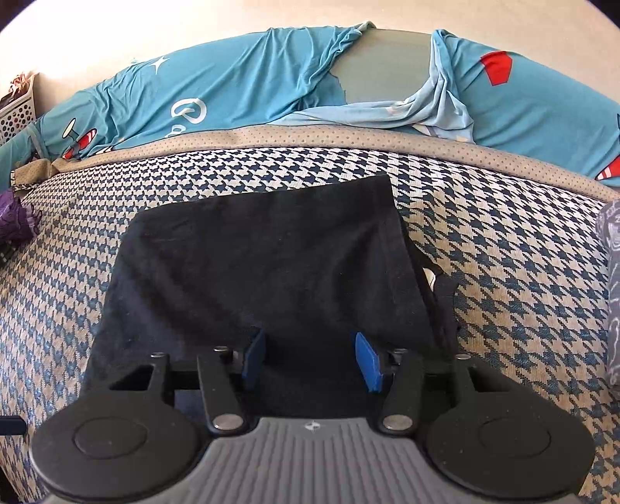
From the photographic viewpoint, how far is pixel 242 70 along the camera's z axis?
0.35 meters

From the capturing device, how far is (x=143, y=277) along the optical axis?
0.591 ft

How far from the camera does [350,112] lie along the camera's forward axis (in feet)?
1.12

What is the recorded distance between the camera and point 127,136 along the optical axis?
440mm

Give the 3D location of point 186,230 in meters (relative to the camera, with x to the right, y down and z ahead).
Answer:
(-0.095, -0.029, 0.204)

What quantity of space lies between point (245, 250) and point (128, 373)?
0.13 m

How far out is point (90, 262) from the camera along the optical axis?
0.26 m

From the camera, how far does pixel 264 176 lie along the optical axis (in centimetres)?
31.6

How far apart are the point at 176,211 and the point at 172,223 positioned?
1.2 centimetres

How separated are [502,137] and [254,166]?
34.5 centimetres

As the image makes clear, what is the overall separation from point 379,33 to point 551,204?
0.32 m

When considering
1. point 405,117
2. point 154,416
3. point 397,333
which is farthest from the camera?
point 405,117

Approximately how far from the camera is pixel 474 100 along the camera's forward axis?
298mm

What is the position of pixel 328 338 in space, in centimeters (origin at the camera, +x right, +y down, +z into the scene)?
(0.9, 3.6, 14.9)

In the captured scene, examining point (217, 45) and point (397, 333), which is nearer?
point (397, 333)

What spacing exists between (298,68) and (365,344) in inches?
15.16

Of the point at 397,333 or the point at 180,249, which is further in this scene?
the point at 180,249

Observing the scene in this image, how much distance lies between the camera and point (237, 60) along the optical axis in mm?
342

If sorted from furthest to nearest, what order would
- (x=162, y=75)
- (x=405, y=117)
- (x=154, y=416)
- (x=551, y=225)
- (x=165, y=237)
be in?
(x=162, y=75) → (x=405, y=117) → (x=551, y=225) → (x=165, y=237) → (x=154, y=416)

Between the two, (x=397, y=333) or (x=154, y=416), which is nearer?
(x=154, y=416)

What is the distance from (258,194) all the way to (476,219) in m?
0.20

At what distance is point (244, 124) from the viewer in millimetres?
390

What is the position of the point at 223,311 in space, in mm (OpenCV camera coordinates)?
(-54, 26, 169)
